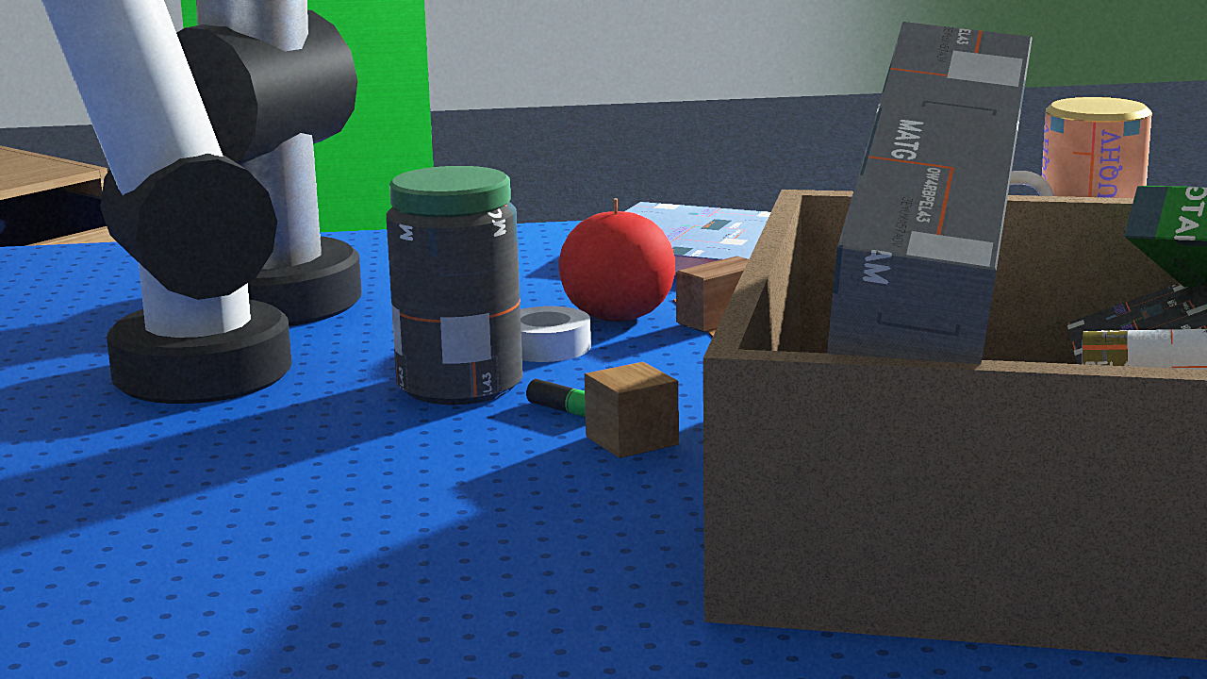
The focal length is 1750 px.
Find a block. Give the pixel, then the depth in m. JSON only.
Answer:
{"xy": [706, 291], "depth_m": 1.129}

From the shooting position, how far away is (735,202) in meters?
4.239

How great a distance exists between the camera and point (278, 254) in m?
1.179

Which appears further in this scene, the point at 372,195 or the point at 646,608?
the point at 372,195

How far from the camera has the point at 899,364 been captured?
703mm

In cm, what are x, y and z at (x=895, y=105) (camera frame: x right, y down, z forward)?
(12.9, -10.4, 77.7)

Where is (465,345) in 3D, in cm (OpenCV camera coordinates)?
(-7.9, 0.4, 100.4)

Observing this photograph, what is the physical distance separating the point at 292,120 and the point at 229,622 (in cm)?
47.0

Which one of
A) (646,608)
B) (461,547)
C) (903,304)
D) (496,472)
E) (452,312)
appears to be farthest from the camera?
(452,312)

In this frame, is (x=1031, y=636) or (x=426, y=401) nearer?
(x=1031, y=636)

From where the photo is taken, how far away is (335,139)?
386.5 centimetres

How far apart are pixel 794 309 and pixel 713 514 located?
0.830 feet

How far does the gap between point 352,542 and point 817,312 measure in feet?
1.020

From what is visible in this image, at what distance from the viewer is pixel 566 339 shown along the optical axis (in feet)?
3.576

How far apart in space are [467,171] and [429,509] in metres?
0.238

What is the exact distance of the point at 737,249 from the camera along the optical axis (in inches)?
49.80

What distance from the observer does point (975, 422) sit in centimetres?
70.1

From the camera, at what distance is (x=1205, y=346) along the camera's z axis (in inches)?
29.58
